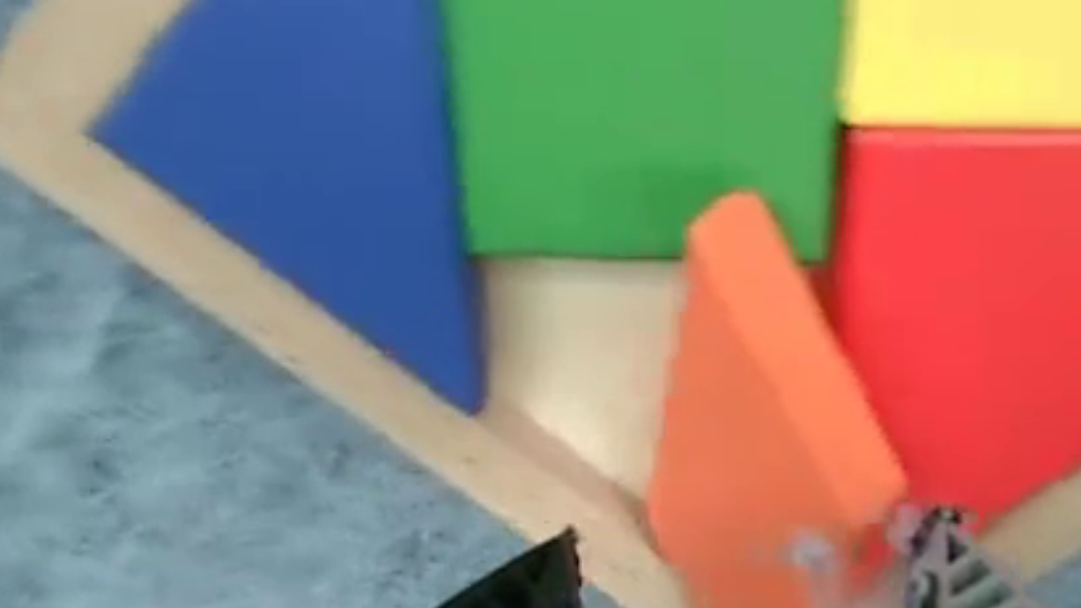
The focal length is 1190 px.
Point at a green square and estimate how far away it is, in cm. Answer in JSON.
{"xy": [643, 19], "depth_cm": 10.5}
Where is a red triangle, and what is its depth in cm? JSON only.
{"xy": [1042, 289], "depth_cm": 12.0}
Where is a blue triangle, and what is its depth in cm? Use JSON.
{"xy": [284, 107], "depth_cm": 11.1}
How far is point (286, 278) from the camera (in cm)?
12.3
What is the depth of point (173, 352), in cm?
14.0
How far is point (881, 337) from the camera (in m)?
0.124
